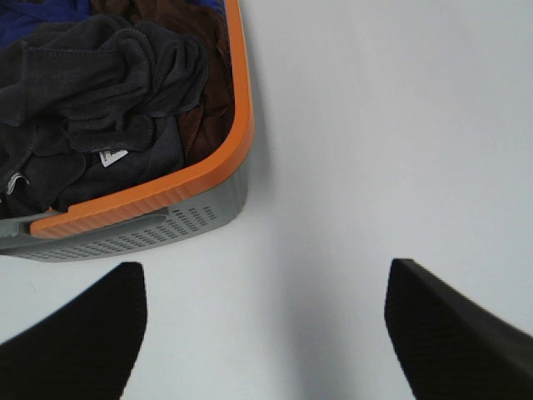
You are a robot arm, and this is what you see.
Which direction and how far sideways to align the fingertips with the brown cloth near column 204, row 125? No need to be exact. 0.05 meters left, more or less.
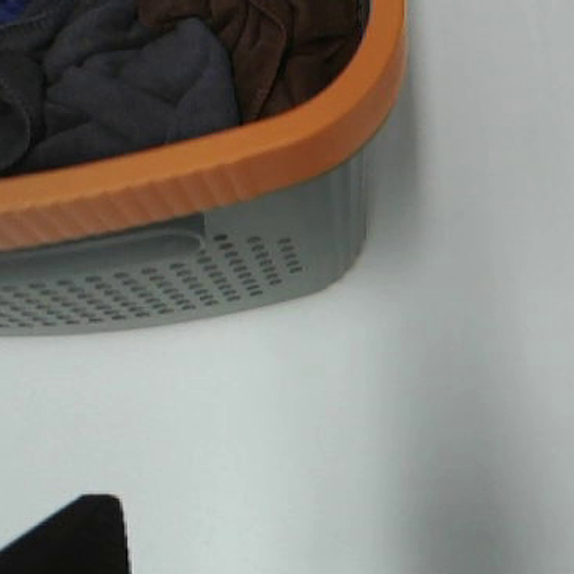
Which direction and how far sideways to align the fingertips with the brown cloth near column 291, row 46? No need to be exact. 0.04 meters left, more or less.
